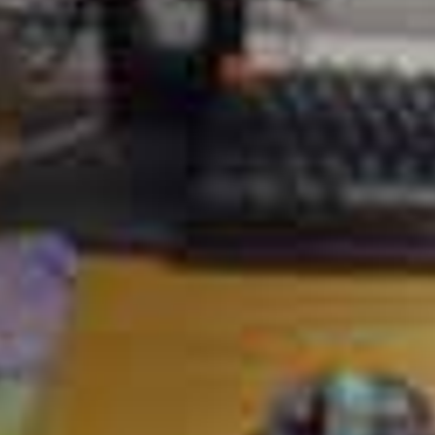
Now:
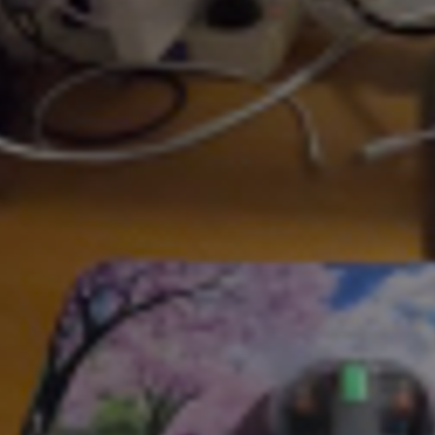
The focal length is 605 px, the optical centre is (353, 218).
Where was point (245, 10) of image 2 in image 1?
out of view
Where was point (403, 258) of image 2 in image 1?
out of view
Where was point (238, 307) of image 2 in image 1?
out of view
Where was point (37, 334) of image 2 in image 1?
out of view
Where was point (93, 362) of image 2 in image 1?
out of view
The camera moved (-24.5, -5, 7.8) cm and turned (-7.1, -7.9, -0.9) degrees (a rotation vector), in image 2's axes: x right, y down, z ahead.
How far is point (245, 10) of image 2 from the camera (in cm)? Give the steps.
In image 1: out of view, so can't triangulate
Depth by eye ≈ 40.0 cm
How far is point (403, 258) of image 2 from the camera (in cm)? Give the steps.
In image 1: out of view, so can't triangulate
Depth by eye ≈ 28.6 cm
